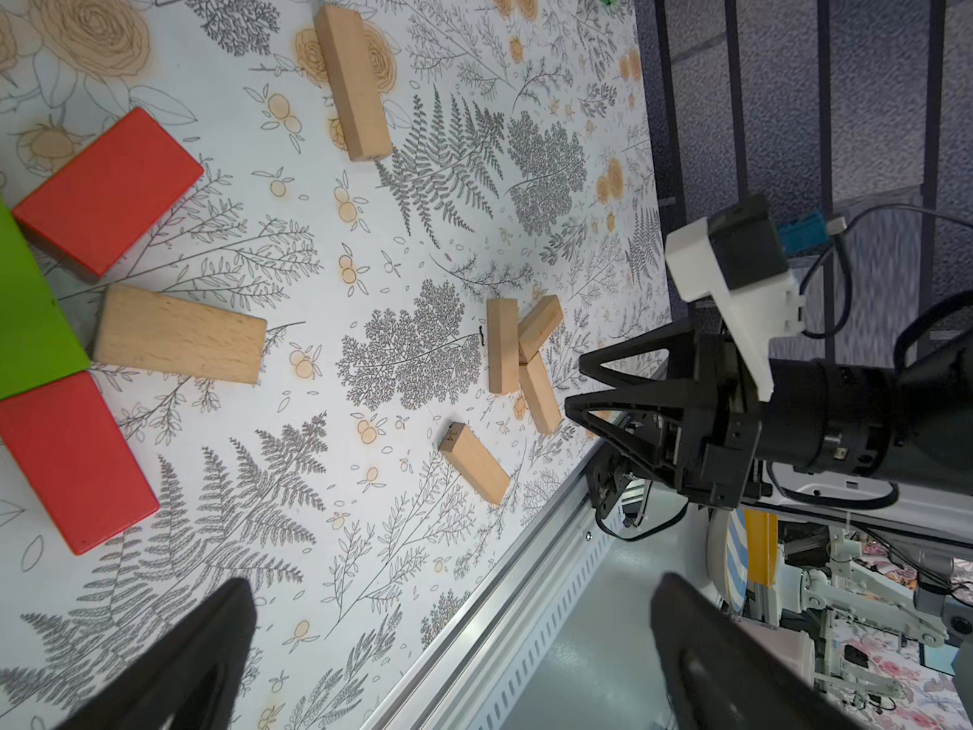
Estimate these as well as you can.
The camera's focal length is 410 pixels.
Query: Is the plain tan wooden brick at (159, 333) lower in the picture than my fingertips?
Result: no
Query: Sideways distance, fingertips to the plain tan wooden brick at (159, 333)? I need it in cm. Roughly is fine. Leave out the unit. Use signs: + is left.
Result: +11
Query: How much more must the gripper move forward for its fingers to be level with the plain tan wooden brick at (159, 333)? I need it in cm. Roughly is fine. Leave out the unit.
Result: 9
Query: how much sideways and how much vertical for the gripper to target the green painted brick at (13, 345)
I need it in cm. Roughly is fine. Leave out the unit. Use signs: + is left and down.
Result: [+14, -3]
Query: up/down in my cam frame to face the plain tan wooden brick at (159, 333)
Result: up
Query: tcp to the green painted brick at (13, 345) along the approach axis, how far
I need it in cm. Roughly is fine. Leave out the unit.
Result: 6
